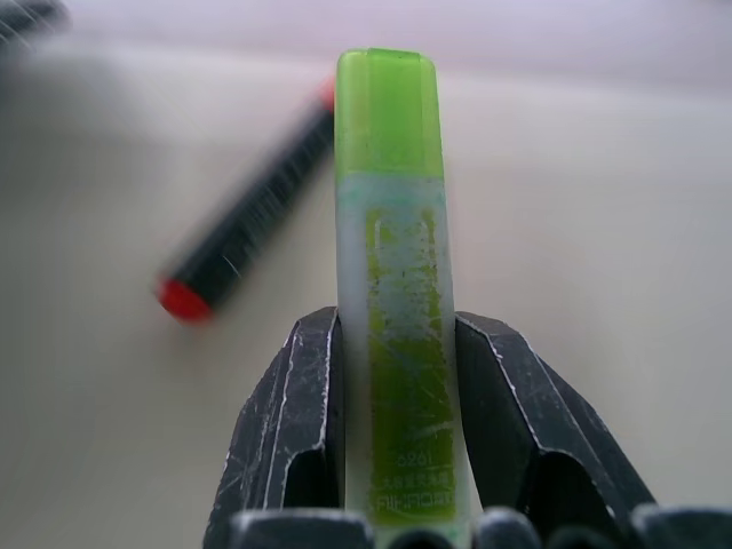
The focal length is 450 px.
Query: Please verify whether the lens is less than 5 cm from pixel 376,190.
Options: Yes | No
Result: No
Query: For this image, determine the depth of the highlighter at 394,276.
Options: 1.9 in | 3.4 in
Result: 3.4 in
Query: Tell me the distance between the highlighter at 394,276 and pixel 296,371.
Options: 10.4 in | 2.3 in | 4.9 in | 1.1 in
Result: 1.1 in
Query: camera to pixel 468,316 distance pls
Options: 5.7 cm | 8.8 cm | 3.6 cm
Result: 8.8 cm
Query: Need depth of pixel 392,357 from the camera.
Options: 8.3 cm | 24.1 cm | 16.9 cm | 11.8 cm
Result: 8.3 cm
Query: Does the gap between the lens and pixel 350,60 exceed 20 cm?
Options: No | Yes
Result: No
